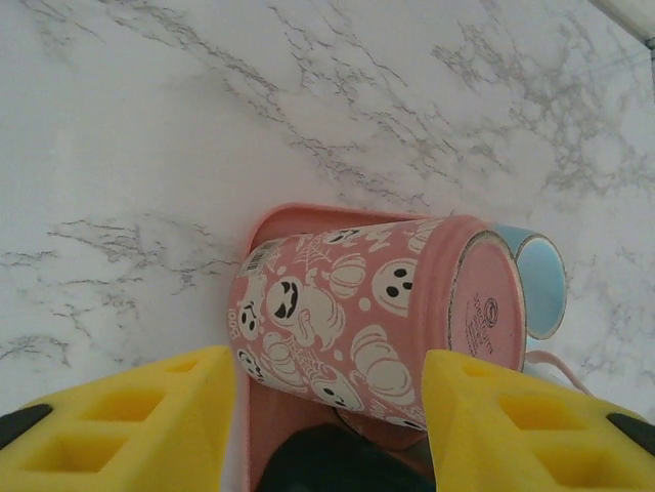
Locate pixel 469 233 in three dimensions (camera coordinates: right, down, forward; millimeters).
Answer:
(52, -4, 144)

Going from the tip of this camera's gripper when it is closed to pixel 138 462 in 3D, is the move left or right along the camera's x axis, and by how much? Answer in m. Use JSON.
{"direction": "left", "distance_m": 0.026}

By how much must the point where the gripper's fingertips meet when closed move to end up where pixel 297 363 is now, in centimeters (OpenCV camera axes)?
(-1.3, 2.0, 7.4)

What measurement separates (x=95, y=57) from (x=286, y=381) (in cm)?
18.1

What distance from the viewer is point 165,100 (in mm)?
212

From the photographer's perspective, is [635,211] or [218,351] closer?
[218,351]

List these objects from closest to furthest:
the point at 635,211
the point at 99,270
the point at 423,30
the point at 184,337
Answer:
1. the point at 99,270
2. the point at 184,337
3. the point at 423,30
4. the point at 635,211

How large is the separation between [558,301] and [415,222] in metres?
0.119

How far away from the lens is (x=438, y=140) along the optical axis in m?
0.336

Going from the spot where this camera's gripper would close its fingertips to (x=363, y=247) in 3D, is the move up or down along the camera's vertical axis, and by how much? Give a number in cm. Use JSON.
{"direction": "up", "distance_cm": 2.8}

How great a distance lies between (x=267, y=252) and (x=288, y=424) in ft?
0.352

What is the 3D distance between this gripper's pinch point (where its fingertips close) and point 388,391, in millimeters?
52

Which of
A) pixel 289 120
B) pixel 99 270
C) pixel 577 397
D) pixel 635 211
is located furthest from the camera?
pixel 635 211

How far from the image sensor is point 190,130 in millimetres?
218

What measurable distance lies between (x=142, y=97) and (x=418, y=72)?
0.220m

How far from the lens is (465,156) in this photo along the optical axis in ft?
1.167

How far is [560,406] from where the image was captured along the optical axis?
67 mm

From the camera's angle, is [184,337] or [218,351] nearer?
[218,351]

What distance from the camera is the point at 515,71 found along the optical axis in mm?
415

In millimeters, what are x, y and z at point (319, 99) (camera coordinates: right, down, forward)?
(-4, -97, 269)

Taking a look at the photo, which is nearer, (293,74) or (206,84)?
(206,84)

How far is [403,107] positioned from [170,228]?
0.669 ft

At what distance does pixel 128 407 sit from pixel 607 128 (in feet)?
2.155

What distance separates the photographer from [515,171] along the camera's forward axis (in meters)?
0.401

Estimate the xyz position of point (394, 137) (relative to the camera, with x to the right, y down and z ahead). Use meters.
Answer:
(0.052, -0.081, 0.307)

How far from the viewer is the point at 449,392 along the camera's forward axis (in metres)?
0.076

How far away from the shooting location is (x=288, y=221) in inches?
9.52
